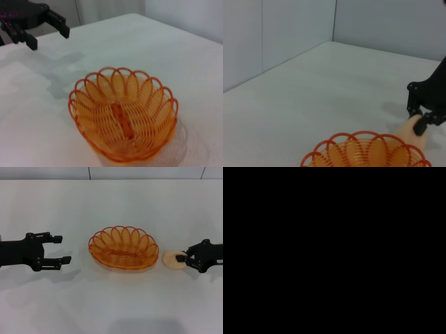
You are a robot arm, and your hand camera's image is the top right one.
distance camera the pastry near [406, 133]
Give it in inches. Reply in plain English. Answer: In this image, the depth of the pastry near [406, 133] is roughly 17.4 in.
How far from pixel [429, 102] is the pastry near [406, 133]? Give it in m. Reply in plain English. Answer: A straight line from the pastry near [406, 133] to pixel [429, 102] would be 0.056 m long.
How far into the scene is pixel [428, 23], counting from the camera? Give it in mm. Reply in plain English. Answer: Along the camera's viewing axis, pixel [428, 23] is 866 mm out.
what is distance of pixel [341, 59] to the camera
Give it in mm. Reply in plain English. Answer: From the viewpoint of this photo, pixel [341, 59] is 817 mm away.
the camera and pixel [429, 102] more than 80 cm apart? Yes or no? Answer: No
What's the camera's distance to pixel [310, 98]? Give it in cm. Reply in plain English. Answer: Pixel [310, 98] lies at roughly 58.6 cm from the camera.
